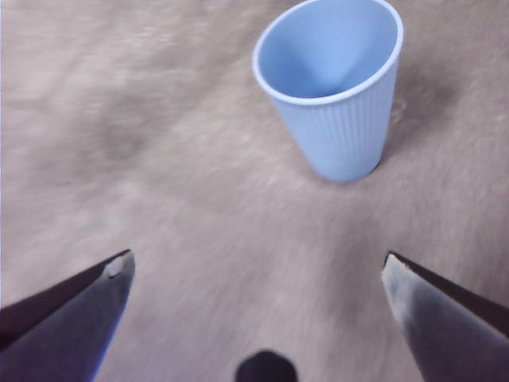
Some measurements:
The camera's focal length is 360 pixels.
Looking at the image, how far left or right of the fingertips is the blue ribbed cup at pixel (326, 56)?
right: 0.045 m

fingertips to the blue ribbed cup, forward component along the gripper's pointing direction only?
about 0.147 m

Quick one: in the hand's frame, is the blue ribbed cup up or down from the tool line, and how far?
up: 0.069 m

